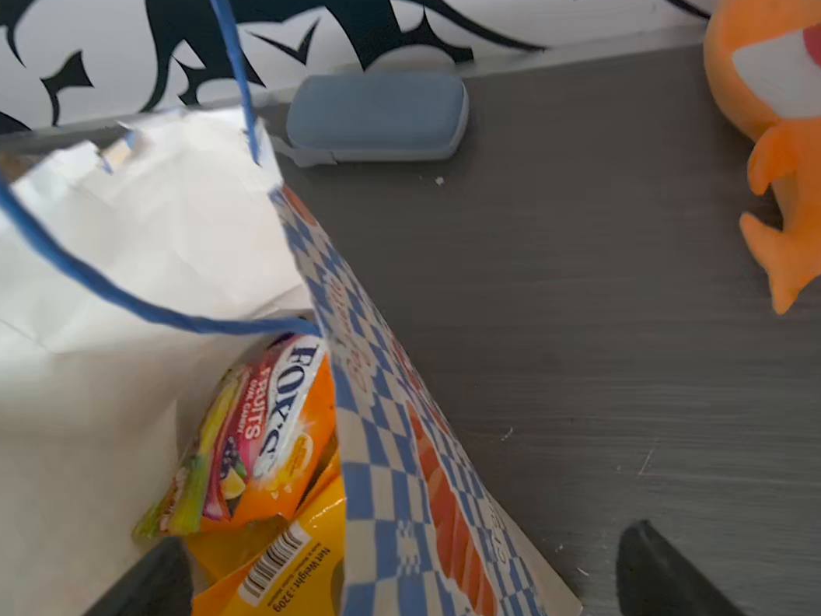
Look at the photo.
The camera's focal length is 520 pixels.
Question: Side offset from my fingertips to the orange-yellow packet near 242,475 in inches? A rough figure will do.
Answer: 4 to the left

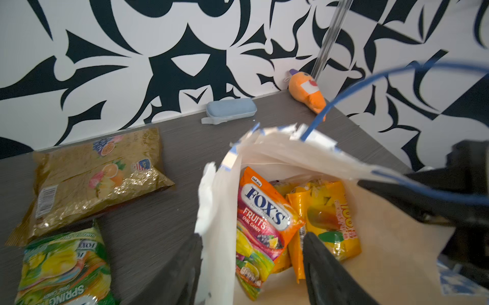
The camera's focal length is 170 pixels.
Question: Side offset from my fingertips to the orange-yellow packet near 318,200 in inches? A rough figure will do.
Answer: 5 to the right

